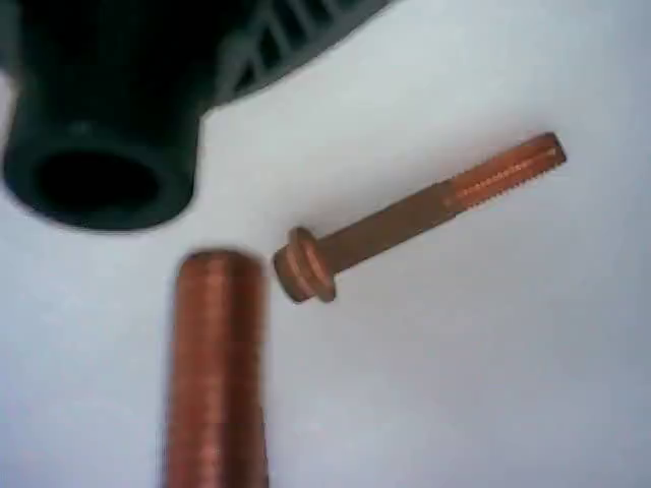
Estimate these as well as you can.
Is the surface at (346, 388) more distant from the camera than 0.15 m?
Yes
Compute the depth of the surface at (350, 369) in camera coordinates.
Roughly 0.236 m.
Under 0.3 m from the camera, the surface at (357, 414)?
Yes
